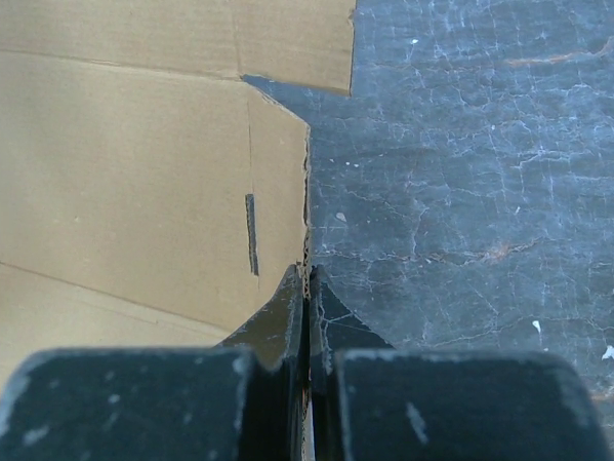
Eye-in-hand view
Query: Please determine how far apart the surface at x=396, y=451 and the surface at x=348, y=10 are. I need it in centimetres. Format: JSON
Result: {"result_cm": 15.6}
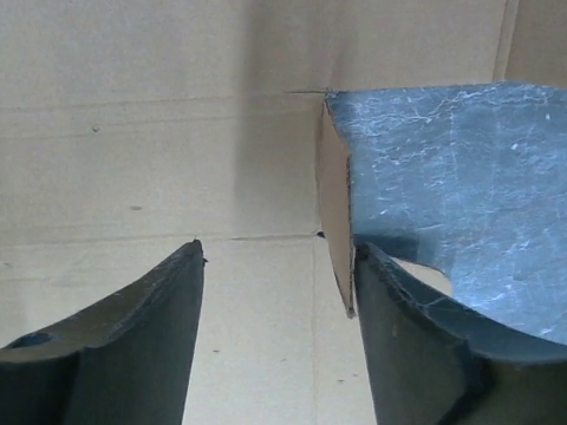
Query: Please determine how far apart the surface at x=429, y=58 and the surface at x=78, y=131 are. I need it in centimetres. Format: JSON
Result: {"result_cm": 13.0}
